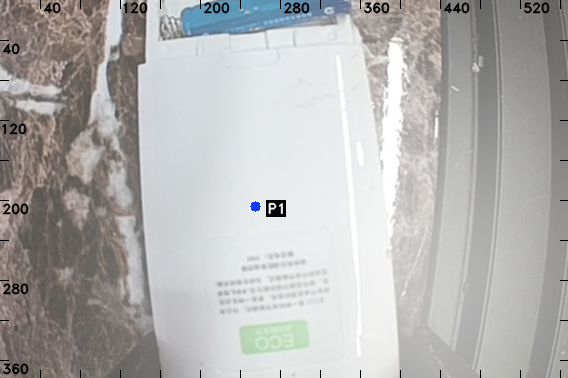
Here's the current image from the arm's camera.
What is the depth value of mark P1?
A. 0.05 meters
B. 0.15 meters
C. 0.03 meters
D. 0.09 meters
D.
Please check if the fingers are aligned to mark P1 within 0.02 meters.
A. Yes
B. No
B.
